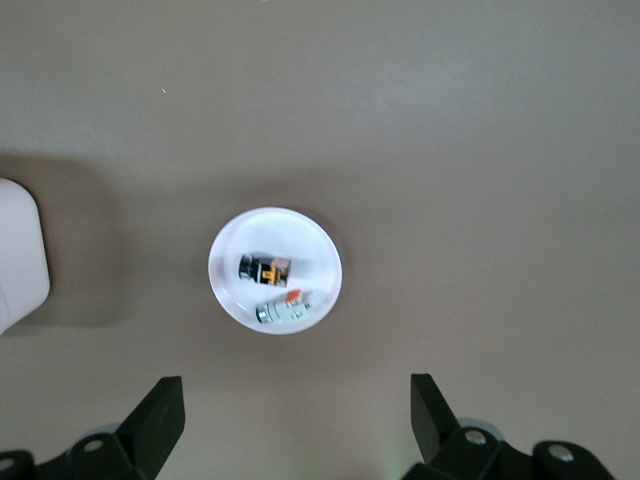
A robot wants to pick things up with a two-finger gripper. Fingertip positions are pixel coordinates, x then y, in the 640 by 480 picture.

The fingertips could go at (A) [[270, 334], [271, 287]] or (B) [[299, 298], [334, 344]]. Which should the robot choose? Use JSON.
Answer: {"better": "A", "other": "finger_hits_object"}

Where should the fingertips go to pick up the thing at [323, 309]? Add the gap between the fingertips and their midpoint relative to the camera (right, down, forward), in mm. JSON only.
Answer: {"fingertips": [[272, 286], [310, 331]], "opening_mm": 88, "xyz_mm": [-44, 98, 558]}

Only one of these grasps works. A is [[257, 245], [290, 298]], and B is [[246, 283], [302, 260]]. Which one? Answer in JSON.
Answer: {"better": "B", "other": "blocked"}

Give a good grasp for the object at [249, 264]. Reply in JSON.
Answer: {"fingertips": [[263, 291], [268, 241]]}

